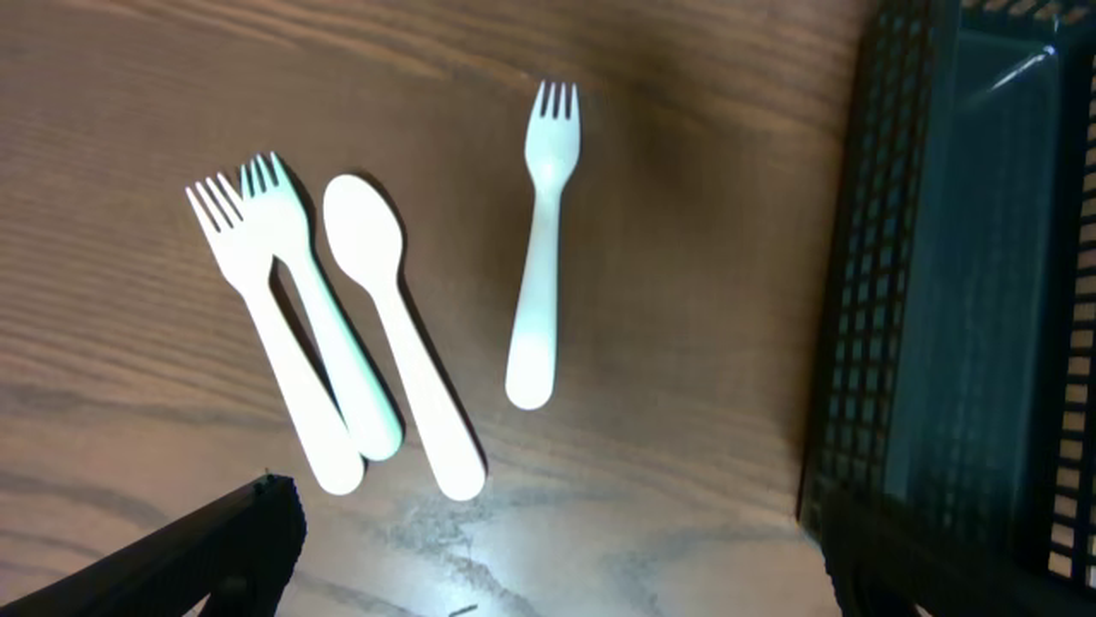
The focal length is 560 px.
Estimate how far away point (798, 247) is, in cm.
27.3
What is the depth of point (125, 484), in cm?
25.9
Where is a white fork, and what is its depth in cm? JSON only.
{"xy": [553, 136], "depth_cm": 26.6}
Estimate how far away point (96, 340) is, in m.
0.27
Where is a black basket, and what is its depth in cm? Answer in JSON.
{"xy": [953, 405], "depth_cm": 26.3}
